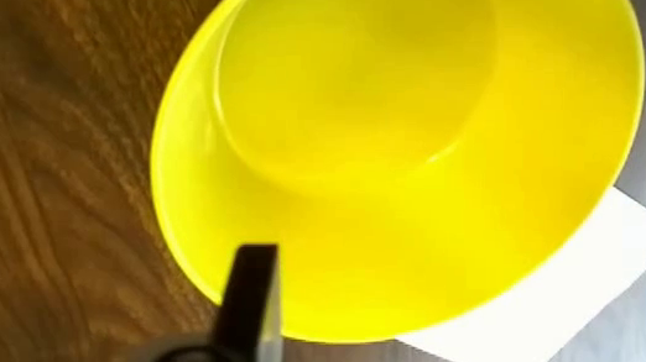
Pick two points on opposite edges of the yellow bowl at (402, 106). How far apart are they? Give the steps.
Real size ~ 16.9 cm
Edges: (165, 234), (629, 2)
Size in pixels = sqrt((629 - 165)**2 + (234 - 2)**2) = 519 px
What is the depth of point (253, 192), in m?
0.359
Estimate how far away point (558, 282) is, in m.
0.472
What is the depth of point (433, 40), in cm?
35.8
